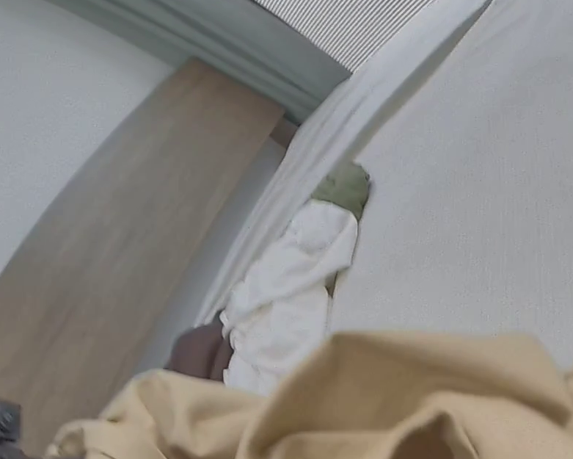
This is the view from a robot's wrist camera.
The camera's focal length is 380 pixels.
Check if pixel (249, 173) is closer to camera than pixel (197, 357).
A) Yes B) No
B
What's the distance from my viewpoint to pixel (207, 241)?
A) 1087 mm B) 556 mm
A
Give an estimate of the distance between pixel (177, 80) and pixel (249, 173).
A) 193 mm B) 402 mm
B
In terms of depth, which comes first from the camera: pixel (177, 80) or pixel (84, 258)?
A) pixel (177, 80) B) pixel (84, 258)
B
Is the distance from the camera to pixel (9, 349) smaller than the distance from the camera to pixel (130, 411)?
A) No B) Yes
A
